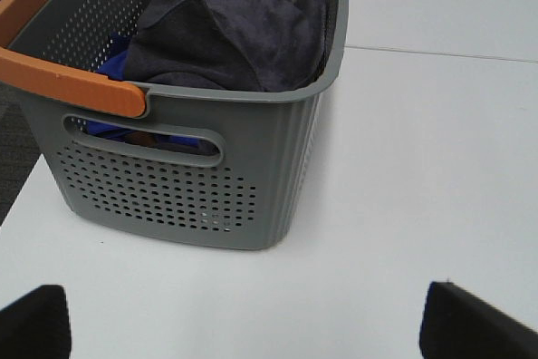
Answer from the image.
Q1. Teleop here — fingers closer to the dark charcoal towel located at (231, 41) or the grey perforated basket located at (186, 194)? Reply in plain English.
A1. The answer is the grey perforated basket.

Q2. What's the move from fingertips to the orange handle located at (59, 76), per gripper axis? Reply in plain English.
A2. The move is 117 mm left, 43 mm up and 198 mm forward.

